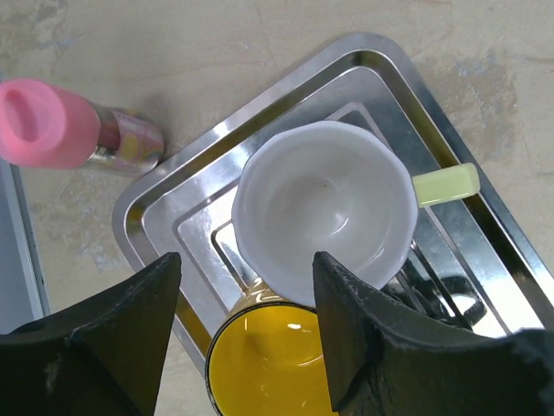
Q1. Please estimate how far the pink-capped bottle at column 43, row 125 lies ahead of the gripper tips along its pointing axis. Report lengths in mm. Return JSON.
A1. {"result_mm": 54}

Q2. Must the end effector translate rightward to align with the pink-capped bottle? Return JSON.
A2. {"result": false}

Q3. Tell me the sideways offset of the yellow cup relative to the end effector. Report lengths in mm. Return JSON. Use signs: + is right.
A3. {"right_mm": 7}

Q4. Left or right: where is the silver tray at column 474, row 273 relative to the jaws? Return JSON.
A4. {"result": "right"}

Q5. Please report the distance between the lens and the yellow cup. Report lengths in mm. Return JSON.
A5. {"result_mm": 255}

